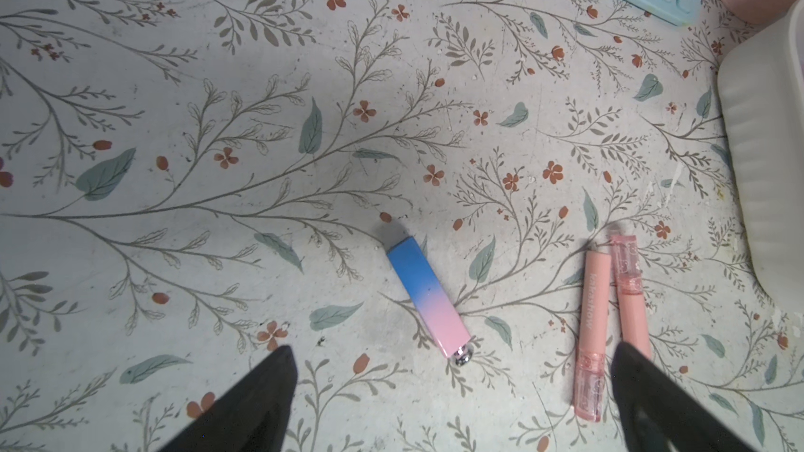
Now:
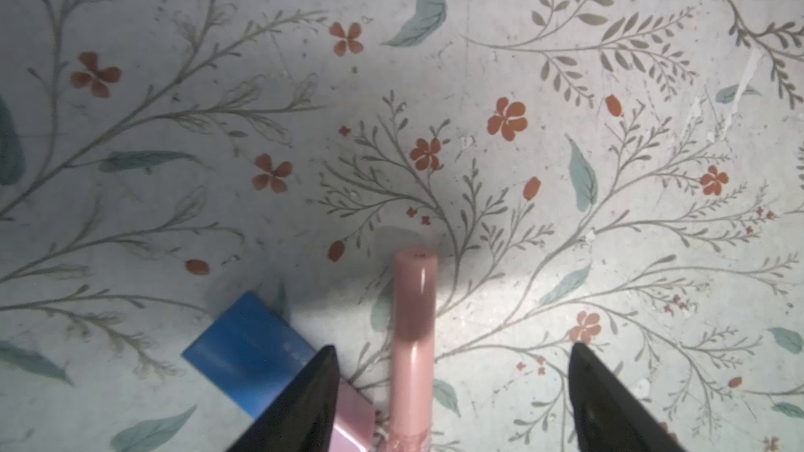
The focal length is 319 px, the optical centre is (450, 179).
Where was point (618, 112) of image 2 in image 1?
[609, 180]
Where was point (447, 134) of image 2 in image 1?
[522, 173]
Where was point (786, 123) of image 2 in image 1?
[699, 205]
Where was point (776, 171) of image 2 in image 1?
[697, 231]
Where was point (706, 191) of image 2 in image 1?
[658, 235]
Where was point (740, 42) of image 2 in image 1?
[671, 158]
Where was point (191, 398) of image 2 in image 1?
[361, 296]
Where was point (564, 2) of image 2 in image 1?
[583, 121]
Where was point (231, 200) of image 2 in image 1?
[410, 185]
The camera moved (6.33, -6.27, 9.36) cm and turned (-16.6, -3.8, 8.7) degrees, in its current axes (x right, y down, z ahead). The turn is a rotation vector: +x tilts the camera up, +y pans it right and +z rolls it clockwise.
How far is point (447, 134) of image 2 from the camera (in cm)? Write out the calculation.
Same point in image 1: (522, 173)
Lens distortion: small
Without the rotation = (522, 173) rotated by (16.6, 3.8, -8.7) degrees = (540, 63)
Shift in x = 540 - 447 = 93 px
Pixels from centre = 540 - 450 = 90 px
Depth = (focal length * move right - pixels from centre * move ahead) / shift = (319 * 6.33 - 90 * 9.36) / 93 = (2019.27 - 842.4) / 93 = 1176.87 / 93 = 12.7 cm
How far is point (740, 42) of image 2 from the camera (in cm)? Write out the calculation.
Same point in image 1: (671, 158)
Lens distortion: small, but non-square pixels can throw off triangulation
Depth ≈ 14.3 cm
